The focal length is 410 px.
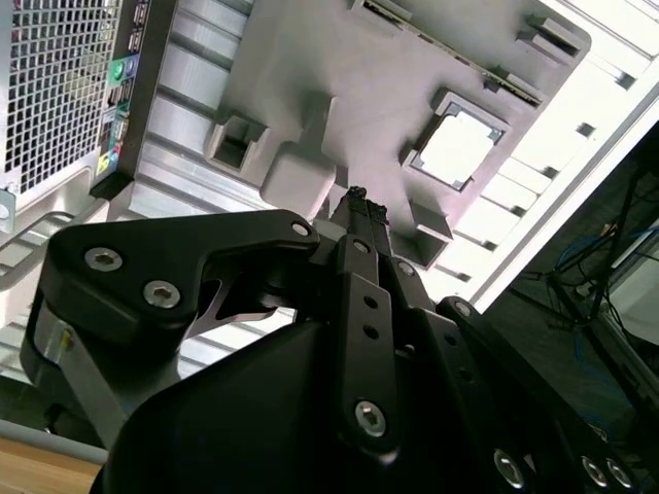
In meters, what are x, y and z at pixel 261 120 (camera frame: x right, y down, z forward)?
(-0.051, -0.096, 0.314)

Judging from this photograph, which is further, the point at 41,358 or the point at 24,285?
the point at 24,285

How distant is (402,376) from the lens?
0.086 metres

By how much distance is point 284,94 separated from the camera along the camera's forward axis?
11.91 inches

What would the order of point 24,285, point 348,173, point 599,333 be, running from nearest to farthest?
point 24,285 → point 348,173 → point 599,333

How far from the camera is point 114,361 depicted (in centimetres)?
6.9

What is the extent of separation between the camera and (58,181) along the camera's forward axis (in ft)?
0.802

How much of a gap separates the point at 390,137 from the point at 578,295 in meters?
1.347

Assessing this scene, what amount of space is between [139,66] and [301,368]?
0.938 ft

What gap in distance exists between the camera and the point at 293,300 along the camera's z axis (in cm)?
11.1

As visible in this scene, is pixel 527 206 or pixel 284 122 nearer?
pixel 284 122

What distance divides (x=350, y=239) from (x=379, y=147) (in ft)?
0.711

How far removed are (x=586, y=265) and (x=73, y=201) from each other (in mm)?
1404

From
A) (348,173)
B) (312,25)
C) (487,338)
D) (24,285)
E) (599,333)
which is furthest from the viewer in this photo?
(599,333)

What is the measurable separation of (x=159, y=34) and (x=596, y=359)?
185.1 cm

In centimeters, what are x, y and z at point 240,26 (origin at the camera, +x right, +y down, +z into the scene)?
(-6.1, -15.4, 28.4)

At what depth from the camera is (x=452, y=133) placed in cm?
29.7

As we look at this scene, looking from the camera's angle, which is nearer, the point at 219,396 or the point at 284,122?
the point at 219,396

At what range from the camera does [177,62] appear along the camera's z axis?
0.298m

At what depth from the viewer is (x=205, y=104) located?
314mm

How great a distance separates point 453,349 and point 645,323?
1598 millimetres

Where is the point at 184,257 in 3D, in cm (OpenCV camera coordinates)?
(-2.9, 0.3, 8.4)

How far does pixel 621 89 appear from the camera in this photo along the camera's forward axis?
296 mm
